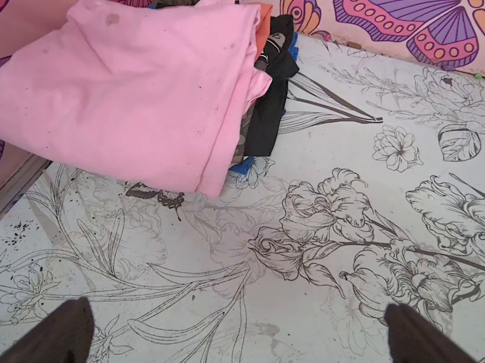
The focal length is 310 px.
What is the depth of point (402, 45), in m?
0.475
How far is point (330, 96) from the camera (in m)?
0.412
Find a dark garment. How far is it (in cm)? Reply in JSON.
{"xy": [281, 67], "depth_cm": 38.3}
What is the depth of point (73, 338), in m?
0.090
